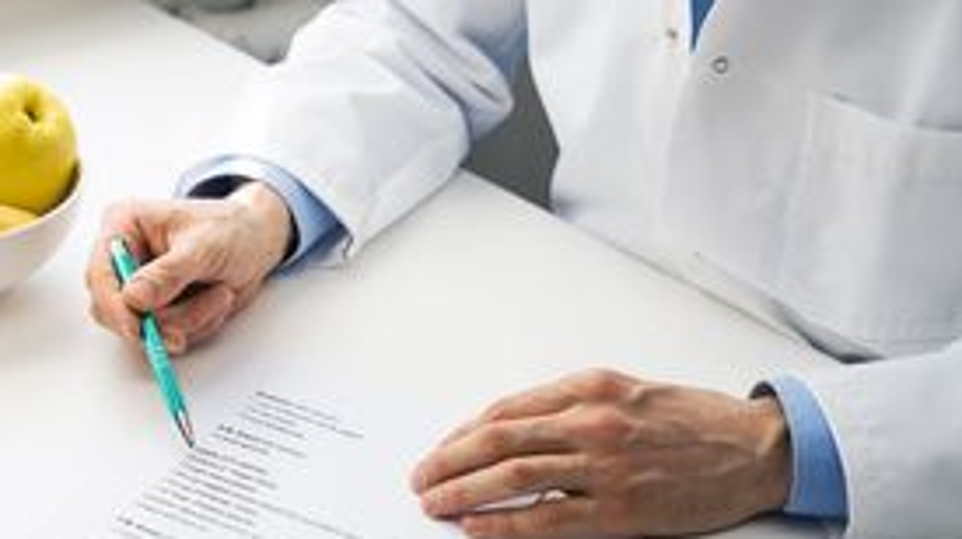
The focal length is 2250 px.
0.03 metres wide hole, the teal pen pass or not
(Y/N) Y
